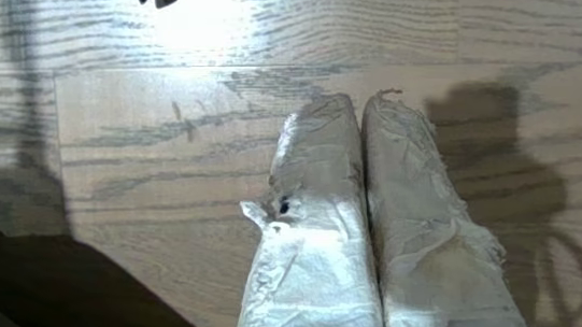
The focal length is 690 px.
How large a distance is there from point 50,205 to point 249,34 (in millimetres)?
224

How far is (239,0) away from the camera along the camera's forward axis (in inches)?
21.88

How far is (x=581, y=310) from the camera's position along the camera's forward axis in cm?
60.2

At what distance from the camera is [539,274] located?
1.954ft

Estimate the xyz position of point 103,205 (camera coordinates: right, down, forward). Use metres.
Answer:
(-0.160, 0.036, 0.590)

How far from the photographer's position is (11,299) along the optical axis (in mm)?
605

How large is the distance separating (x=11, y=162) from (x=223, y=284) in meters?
0.21

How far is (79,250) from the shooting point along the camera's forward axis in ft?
1.96

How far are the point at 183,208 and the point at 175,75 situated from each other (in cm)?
11.2

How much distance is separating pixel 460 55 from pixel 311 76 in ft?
0.40

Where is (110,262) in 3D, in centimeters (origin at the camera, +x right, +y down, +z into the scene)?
(-15.7, 8.6, 59.9)

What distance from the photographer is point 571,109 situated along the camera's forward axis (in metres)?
0.57

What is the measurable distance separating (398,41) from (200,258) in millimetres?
248

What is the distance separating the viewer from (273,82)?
56.8 centimetres

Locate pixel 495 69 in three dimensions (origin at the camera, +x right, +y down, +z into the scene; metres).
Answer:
(0.167, -0.077, 0.563)

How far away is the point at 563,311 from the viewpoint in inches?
23.70

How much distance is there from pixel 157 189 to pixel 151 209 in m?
0.02

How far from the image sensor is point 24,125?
578 millimetres
